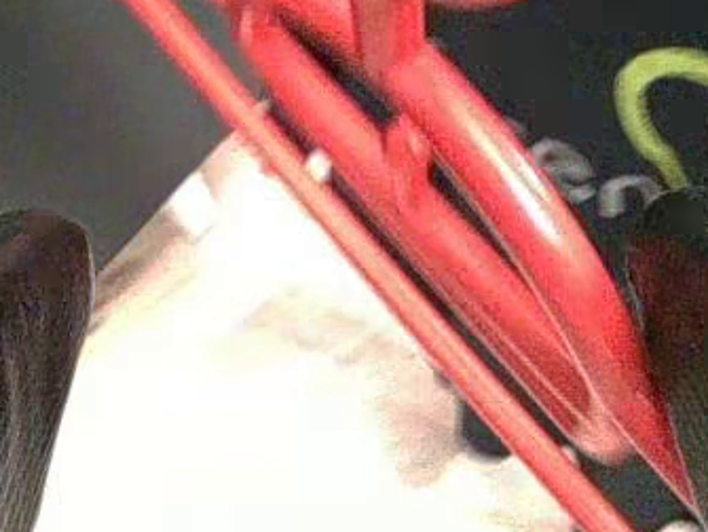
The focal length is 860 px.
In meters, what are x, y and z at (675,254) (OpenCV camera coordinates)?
(0.032, -0.001, 0.088)

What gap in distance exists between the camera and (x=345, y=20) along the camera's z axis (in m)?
0.099

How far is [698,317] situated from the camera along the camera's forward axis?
0.084m

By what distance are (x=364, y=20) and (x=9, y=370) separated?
50 millimetres

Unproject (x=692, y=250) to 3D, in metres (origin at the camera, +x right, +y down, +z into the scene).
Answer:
(0.033, -0.002, 0.085)

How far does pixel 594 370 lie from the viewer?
94mm

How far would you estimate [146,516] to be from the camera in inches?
34.33

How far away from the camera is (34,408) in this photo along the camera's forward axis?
0.079 metres

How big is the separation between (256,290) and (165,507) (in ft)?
0.814

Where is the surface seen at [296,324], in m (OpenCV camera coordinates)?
(-0.063, 0.062, 0.940)

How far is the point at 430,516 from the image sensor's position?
0.847m

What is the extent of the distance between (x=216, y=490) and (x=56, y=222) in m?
0.823

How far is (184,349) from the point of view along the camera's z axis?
0.940 meters

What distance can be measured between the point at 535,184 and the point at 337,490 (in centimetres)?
80.7

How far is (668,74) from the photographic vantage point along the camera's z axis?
0.771ft

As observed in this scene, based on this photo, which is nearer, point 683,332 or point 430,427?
point 683,332

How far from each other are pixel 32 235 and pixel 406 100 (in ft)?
0.140

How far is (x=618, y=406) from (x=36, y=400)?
6.0 cm

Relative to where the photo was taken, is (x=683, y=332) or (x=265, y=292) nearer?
(x=683, y=332)

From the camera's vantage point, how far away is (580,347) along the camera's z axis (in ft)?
0.303
